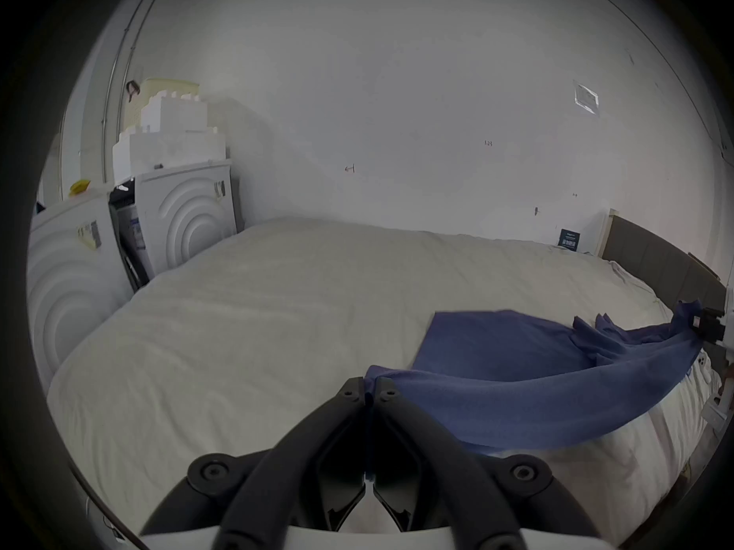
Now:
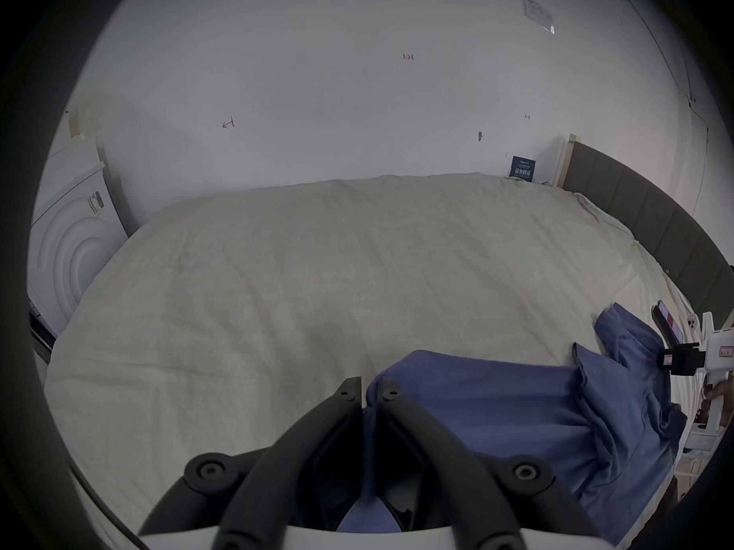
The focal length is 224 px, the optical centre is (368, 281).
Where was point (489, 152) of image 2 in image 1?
[542, 225]
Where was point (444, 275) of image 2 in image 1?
[505, 295]
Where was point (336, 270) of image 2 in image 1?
[441, 281]
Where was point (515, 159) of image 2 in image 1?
[563, 232]
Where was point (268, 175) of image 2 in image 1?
[373, 216]
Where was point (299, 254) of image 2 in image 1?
[415, 269]
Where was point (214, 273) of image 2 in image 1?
[355, 267]
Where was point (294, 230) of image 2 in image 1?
[407, 256]
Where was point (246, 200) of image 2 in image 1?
[359, 231]
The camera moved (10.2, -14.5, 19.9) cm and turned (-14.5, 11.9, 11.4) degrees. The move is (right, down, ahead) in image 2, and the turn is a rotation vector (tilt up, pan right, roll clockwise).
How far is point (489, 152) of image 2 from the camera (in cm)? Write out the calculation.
Match in image 1: (542, 225)
Lens distortion: too large to triangulate
Depth by eye ≈ 80.3 cm
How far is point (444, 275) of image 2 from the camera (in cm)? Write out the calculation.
Match in image 1: (505, 295)
Lens distortion: too large to triangulate
Depth by eye ≈ 33.9 cm
